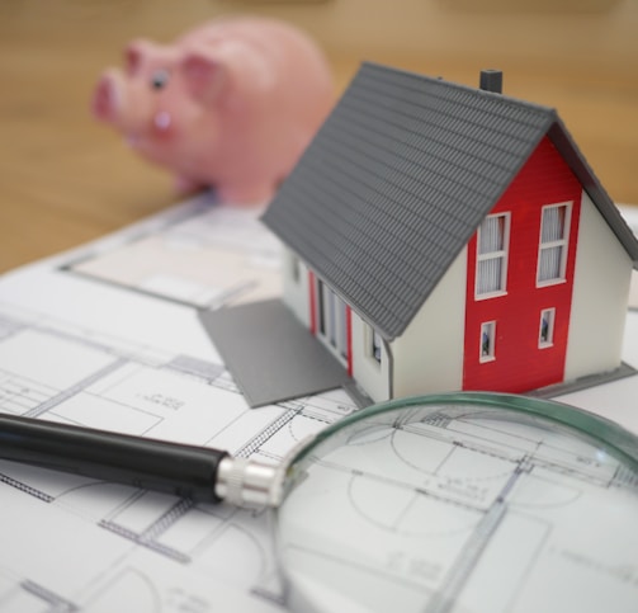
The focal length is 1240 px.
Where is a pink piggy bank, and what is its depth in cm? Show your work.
Location: (222, 104)
Edges: (93, 109), (331, 99)
Apparent size = √((331 - 93)² + (109 - 99)²) = 238 px
Actual size ≈ 11.9 cm
Distance from the camera = focal length · actual size / apparent size = 1240 · 11.9 / 238 = 62.0 cm
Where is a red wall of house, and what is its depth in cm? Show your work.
Location: (521, 284)
Edges: (506, 391), (549, 142)
Apparent size = √((549 - 506)² + (391 - 142)²) = 253 px
Actual size ≈ 8.3 cm
Distance from the camera = focal length · actual size / apparent size = 1240 · 8.3 / 253 = 40.7 cm
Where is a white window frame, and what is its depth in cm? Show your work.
Location: (492, 258)
Edges: (486, 298), (499, 213)
Apparent size = √((499 - 486)² + (298 - 213)²) = 86 px
Actual size ≈ 2.8 cm
Distance from the camera = focal length · actual size / apparent size = 1240 · 2.8 / 86 = 40.4 cm
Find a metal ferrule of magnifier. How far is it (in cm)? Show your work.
Location: (247, 482)
Edges: (217, 476), (278, 489)
Apparent size = √((278 - 217)² + (489 - 476)²) = 62 px
Actual size ≈ 1.8 cm
Distance from the camera = focal length · actual size / apparent size = 1240 · 1.8 / 62 = 36.0 cm
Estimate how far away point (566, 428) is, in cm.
36.2
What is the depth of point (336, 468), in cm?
35.9
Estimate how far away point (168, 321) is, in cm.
49.5
